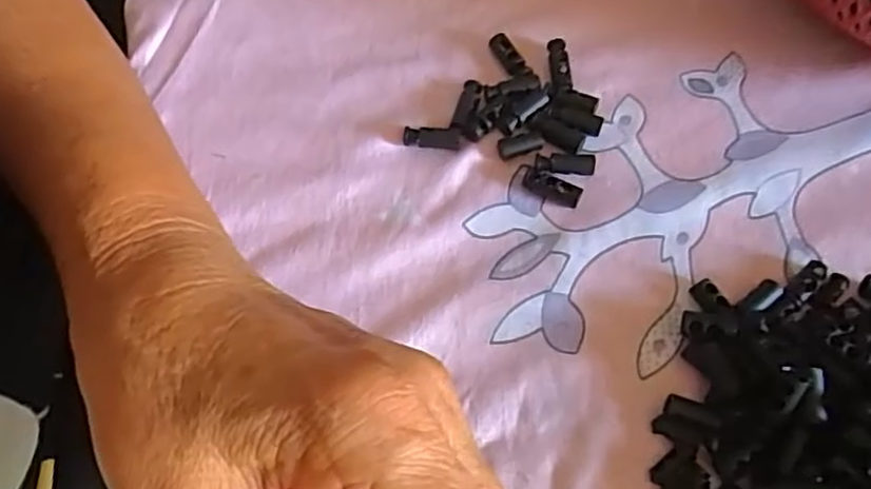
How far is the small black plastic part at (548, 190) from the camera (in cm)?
28.4
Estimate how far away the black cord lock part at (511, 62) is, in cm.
30.9
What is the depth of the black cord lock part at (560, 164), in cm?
28.8
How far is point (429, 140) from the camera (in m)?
0.295
